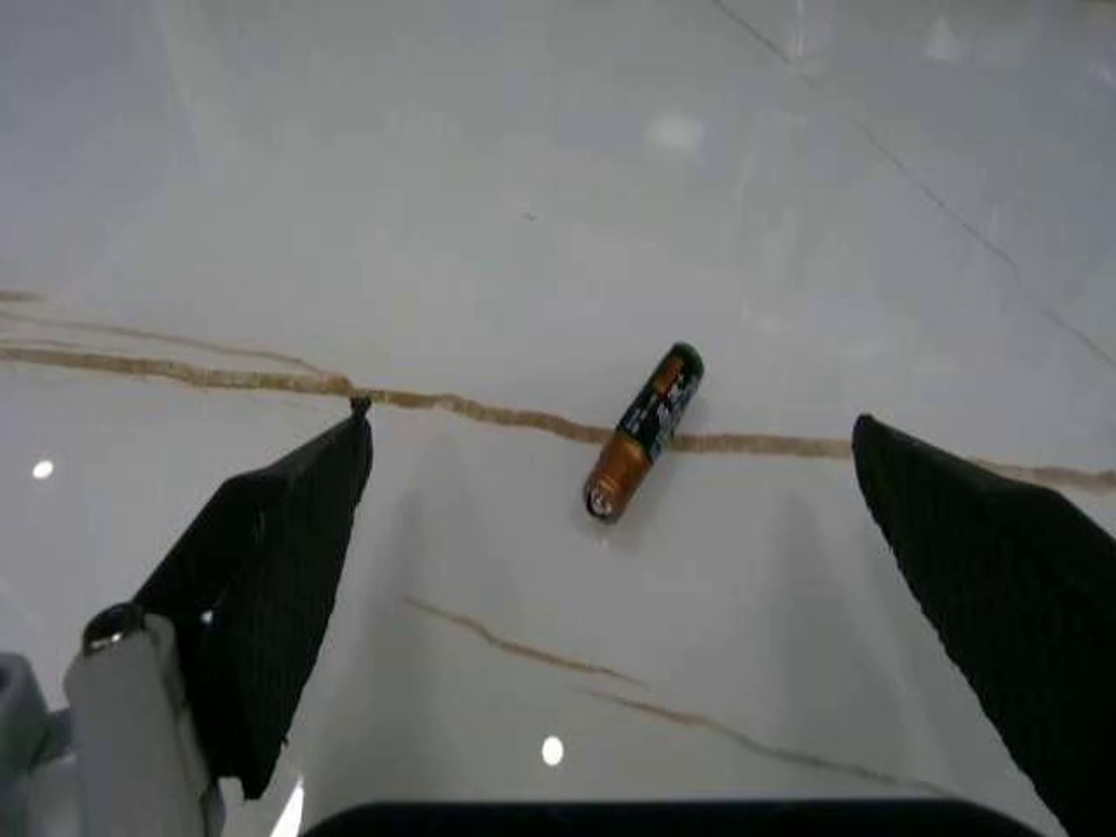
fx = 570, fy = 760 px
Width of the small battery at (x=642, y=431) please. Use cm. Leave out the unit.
1.1

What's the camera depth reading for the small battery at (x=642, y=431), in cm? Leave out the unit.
13.0

